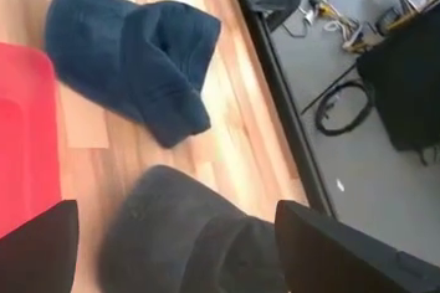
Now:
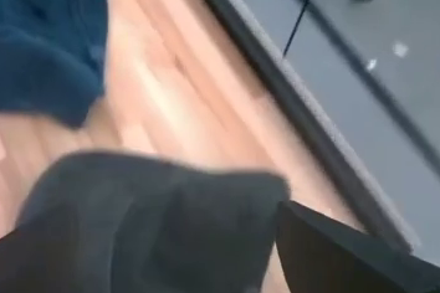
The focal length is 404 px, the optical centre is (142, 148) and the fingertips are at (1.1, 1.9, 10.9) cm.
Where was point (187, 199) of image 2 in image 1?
[254, 231]
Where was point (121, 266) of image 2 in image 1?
[196, 266]
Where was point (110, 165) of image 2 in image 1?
[193, 186]
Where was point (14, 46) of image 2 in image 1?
[161, 67]
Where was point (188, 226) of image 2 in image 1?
[245, 255]
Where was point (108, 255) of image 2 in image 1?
[187, 254]
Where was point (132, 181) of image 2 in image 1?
[208, 204]
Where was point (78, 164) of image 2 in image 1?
[170, 176]
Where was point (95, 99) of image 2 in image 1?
[197, 132]
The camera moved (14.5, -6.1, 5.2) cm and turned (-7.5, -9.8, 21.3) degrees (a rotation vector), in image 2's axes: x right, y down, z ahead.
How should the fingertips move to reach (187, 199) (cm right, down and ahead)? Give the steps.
Same point in image 1: (254, 231)
Lens distortion: small
Corrected for the turn = (254, 231) rotated by (7.5, 9.8, -21.3) degrees = (344, 120)
Parallax in x = 344 − 187 = 157 px
Pixels from centre = 344 − 142 = 202 px
Depth = (focal length × move right − pixels from centre × move ahead) / parallax = (404 × 14.5 − 202 × 5.2) / 157 = (5858 − 1050.4) / 157 = 4807.6 / 157 = 30.6 cm
Right of the camera = (x − centre x) × depth / focal length = (187 − 142) × 30.6 / 404 = 3.4 cm
Down from the camera = (y − centre y) × depth / focal length = (199 − 148) × 30.6 / 404 = 3.9 cm
Offset = (right, down, depth) − fingertips = (3.4, 3.9, 30.6) − (1.1, 1.9, 10.9) = (2.3, 2.0, 19.7) cm
Between the fingers? no
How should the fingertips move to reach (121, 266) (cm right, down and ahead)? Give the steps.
Same point in image 1: (196, 266)
Lens distortion: small
Corrected for the turn = (196, 266) rotated by (7.5, 9.8, -21.3) degrees = (296, 175)
Parallax in x = 296 − 121 = 175 px
Pixels from centre = 296 − 142 = 154 px
Depth = (focal length × move right − pixels from centre × move ahead) / parallax = (404 × 14.5 − 154 × 5.2) / 175 = (5858 − 800.8) / 175 = 5057.2 / 175 = 28.9 cm
Right of the camera = (x − centre x) × depth / focal length = (121 − 142) × 28.9 / 404 = -1.5 cm
Down from the camera = (y − centre y) × depth / focal length = (266 − 148) × 28.9 / 404 = 8.4 cm
Offset = (right, down, depth) − fingertips = (-1.5, 8.4, 28.9) − (1.1, 1.9, 10.9) = (-2.6, 6.5, 18.0) cm
Between the fingers? no
